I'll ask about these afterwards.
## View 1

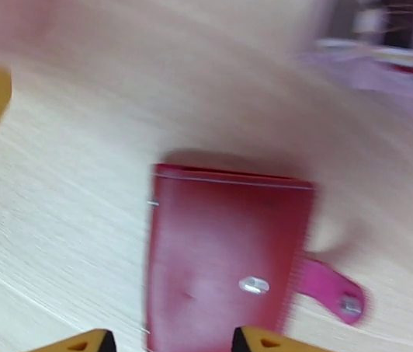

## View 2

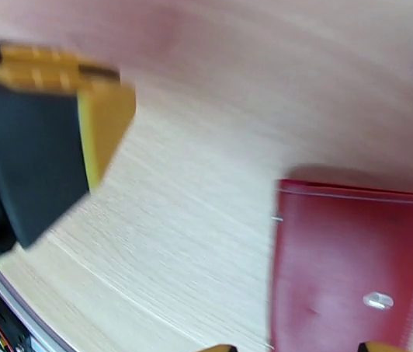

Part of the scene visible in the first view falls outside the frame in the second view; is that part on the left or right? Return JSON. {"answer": "right"}
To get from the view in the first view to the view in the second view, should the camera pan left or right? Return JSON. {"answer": "left"}
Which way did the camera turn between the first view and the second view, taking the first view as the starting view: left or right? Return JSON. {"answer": "left"}
